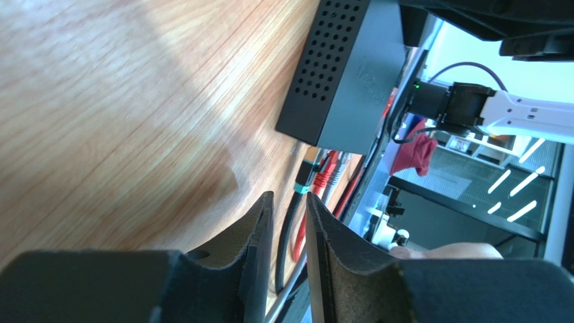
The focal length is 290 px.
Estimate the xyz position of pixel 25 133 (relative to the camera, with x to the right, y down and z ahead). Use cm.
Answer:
(-5.5, -0.6, 6.0)

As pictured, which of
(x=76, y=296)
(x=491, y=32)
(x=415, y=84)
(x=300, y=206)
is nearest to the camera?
(x=76, y=296)

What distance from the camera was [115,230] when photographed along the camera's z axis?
0.294 ft

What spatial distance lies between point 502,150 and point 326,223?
490.1 centimetres

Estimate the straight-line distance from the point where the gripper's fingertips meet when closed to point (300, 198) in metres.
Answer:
0.04

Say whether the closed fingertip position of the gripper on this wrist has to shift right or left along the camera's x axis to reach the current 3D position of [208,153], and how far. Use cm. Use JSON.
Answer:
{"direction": "left", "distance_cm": 3.2}

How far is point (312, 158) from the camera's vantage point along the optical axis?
17.8 centimetres

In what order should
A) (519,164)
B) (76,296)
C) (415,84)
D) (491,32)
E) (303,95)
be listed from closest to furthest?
(76,296)
(303,95)
(491,32)
(415,84)
(519,164)

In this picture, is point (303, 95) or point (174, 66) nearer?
point (174, 66)

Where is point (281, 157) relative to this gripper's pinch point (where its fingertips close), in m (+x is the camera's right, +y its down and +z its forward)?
(-0.005, -0.023, 0.029)

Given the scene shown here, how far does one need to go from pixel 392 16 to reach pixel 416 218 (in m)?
4.89

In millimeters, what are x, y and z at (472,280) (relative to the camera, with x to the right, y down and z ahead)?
(20, 13, 31)

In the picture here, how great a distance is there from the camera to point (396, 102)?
1.661 ft

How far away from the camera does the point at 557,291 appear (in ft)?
0.10

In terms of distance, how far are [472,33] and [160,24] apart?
0.643 ft

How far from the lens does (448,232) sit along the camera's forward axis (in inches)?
171.35

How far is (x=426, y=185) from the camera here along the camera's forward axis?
4591 millimetres

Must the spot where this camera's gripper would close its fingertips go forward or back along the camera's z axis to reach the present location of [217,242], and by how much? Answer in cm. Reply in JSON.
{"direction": "back", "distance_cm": 6.5}

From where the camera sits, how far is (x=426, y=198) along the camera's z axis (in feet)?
14.85

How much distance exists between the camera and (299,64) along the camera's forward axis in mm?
149

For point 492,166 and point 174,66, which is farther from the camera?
point 492,166

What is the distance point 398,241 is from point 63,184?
1204 millimetres

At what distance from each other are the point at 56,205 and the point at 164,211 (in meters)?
0.04

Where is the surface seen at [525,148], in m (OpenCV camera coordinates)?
(3.156, -0.216, 3.875)

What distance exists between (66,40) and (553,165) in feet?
16.62

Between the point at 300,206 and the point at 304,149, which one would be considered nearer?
the point at 304,149

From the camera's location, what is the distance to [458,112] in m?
0.49
